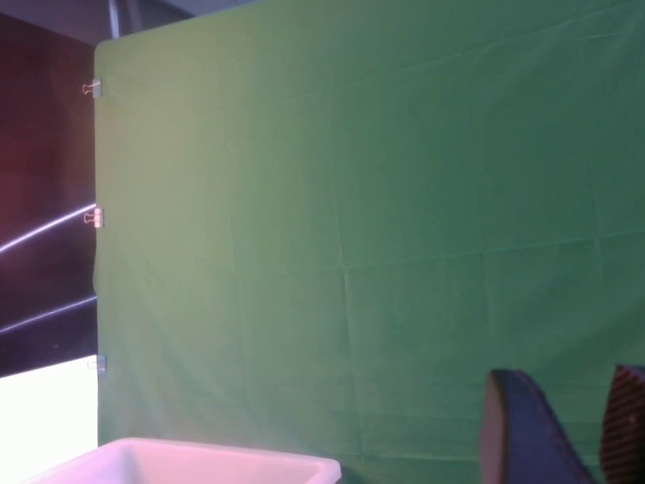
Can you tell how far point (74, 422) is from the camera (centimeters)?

112.9 centimeters

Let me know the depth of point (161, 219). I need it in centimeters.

102.4 centimeters

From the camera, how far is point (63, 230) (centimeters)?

117.7 centimeters

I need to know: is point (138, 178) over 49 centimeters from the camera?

yes

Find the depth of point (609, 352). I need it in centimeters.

67.3 centimeters

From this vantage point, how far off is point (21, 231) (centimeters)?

113.8 centimeters

